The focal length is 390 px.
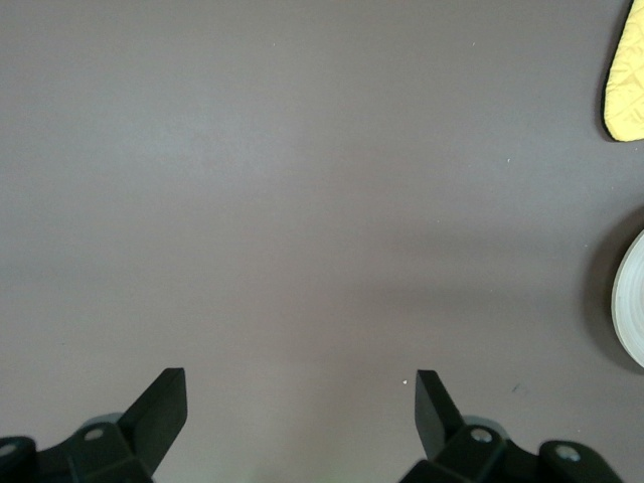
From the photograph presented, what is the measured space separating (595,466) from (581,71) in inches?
25.74

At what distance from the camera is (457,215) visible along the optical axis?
1.999ft

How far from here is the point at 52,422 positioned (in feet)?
2.211

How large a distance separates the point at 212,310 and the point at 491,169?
1.625 ft

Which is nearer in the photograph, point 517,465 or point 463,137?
point 517,465

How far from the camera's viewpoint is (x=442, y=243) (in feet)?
2.022

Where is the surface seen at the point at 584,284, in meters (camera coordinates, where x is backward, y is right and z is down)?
(-0.625, 0.419, 0.062)

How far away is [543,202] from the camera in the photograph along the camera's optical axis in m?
0.605

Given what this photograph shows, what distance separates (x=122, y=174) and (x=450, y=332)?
582 millimetres

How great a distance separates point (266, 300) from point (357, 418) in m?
0.258

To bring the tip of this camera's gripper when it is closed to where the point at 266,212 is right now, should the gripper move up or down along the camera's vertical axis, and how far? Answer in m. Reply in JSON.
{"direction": "up", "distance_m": 0.114}

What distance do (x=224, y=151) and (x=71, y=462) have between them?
0.546 meters

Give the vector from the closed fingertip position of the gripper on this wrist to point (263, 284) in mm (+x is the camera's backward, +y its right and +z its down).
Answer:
(-466, -90, 0)

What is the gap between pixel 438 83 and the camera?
1.898 feet

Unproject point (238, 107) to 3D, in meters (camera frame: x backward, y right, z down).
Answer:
(-0.588, -0.130, -0.210)

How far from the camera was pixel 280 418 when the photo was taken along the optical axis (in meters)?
0.668

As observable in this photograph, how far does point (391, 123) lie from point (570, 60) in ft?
0.908

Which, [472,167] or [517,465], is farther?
[472,167]

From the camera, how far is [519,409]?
2.166 ft

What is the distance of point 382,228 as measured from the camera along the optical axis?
2.012ft

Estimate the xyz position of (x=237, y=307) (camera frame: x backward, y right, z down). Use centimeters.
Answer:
(-63.7, -14.2, 10.1)

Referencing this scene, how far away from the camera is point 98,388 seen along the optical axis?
0.663 metres

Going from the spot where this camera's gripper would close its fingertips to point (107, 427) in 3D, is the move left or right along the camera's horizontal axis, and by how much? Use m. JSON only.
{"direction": "left", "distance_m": 0.053}

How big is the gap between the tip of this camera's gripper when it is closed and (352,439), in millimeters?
580
